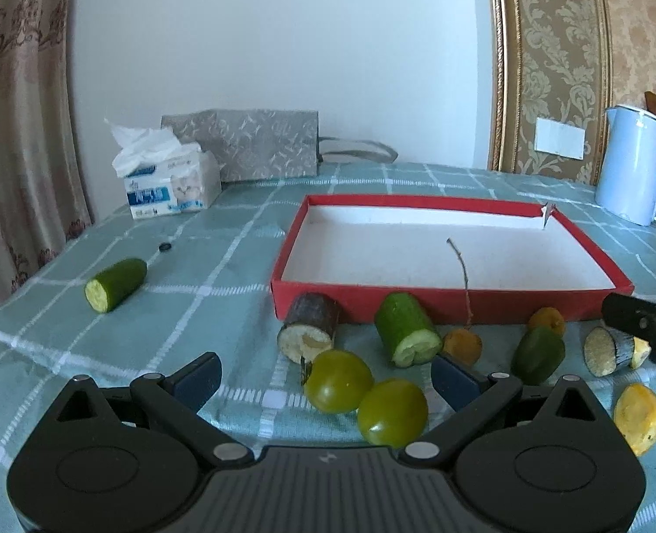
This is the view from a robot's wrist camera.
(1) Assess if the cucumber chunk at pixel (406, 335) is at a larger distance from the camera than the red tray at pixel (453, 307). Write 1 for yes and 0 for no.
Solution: 0
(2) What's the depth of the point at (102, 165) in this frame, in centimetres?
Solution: 84.5 centimetres
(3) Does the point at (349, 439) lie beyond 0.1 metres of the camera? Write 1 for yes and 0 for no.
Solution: 1
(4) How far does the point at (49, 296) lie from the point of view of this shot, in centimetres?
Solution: 26.0 centimetres
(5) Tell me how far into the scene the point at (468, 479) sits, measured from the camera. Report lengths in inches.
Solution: 1.8 inches
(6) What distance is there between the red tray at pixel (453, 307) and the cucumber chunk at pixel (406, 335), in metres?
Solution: 0.053 metres
